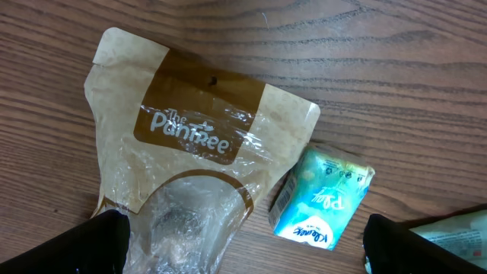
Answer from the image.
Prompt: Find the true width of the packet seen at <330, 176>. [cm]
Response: 5.3 cm

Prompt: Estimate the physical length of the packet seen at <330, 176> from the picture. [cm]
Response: 7.7 cm

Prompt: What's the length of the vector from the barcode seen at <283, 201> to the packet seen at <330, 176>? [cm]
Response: 4.2 cm

